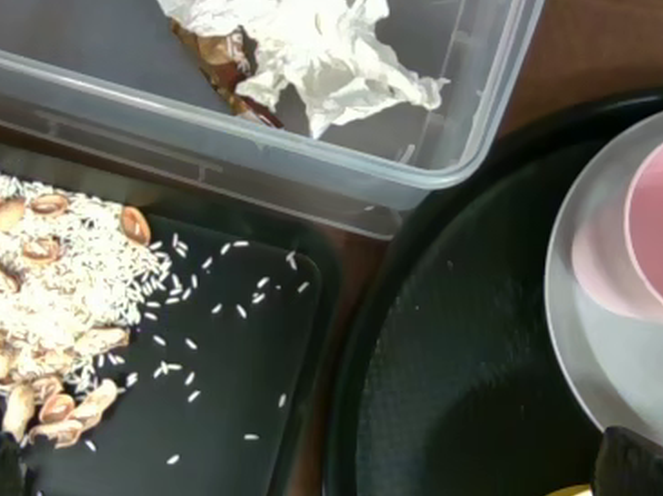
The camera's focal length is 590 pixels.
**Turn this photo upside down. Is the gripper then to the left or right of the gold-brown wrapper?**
left

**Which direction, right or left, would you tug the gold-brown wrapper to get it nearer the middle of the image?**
right

